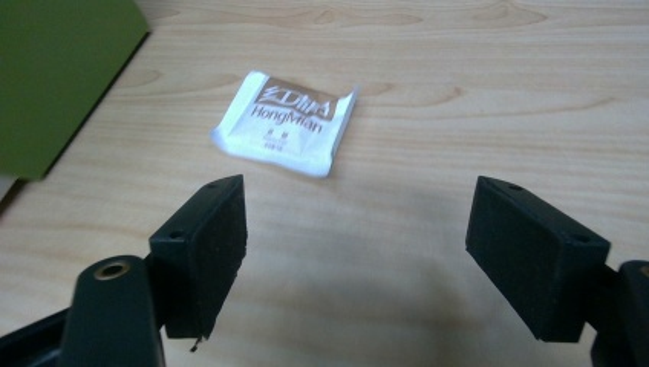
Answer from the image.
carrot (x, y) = carrot not found
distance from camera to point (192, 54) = 0.209 meters
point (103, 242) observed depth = 0.146 meters
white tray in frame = no
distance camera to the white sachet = 0.160 meters
